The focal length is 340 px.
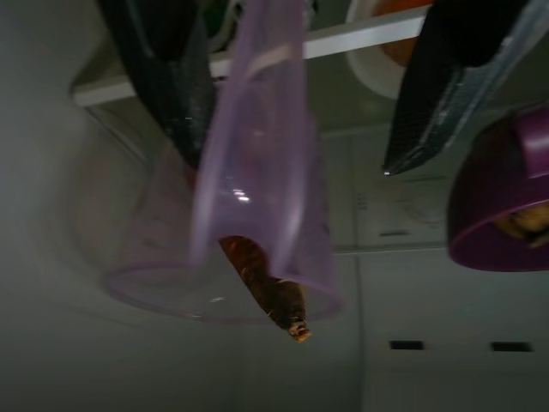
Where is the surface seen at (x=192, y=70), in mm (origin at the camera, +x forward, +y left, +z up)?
(75, 18, 32)

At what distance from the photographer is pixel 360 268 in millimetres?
399

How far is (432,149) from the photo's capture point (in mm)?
88

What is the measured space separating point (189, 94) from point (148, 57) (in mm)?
12

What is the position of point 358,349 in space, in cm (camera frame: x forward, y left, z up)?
(37.1, -9.3, -15.0)

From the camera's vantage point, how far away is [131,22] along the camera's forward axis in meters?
0.060

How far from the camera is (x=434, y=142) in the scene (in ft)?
0.278

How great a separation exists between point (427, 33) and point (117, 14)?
0.067 metres

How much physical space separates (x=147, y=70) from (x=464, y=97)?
6.6cm

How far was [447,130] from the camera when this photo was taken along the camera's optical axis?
8.1 cm

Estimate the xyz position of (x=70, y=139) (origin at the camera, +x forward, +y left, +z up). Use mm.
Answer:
(210, 127, 46)

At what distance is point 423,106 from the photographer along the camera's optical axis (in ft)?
0.270

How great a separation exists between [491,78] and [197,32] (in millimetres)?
63

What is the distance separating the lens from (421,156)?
0.298 ft

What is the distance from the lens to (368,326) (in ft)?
1.231

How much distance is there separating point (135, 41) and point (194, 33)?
0.016 metres

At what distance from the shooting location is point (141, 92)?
72mm

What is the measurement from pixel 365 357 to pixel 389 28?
328 mm
